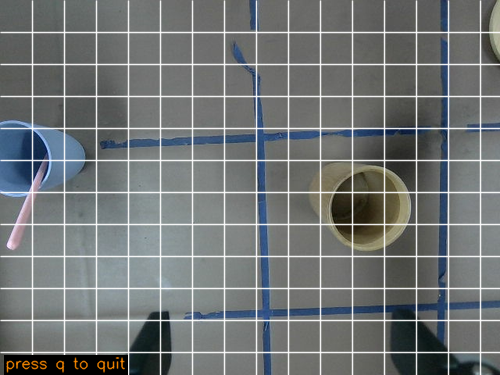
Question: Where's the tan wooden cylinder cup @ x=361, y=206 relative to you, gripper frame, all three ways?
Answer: right by 12.8 cm, then up by 0.5 cm, then forward by 30.6 cm

